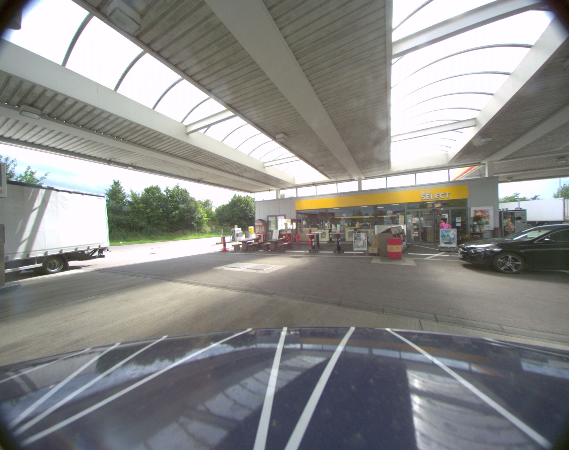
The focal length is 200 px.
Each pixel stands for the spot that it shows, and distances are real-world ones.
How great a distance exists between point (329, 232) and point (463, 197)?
27.2ft

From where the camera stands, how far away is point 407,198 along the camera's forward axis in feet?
44.1

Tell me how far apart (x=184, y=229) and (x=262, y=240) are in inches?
834

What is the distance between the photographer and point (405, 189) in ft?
44.4

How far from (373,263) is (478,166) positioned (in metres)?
10.1

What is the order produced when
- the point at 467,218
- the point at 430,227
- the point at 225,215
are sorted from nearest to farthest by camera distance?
the point at 467,218
the point at 430,227
the point at 225,215

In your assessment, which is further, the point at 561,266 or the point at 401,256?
the point at 401,256

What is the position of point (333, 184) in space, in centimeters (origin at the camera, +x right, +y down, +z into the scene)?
(385, -348, 1614)

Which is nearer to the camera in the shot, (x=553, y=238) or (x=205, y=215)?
(x=553, y=238)

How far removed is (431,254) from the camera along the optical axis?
10411 mm

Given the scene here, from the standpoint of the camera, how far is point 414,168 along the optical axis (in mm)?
12755

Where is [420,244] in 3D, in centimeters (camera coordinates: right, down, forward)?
(894, 112, 1322)

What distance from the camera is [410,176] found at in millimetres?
13782

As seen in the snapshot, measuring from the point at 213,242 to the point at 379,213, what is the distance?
64.3 feet

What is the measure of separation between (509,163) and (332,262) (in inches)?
488

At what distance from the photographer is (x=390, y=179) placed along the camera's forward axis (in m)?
14.3

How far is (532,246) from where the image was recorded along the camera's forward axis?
227 inches

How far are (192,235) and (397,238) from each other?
30.5 meters

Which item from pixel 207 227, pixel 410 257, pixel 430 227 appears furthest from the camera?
pixel 207 227

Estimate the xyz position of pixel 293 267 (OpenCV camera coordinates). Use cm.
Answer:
(34, 172, 856)

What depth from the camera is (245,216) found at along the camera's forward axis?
140ft

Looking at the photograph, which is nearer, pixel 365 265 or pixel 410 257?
pixel 365 265

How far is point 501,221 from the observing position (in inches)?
451
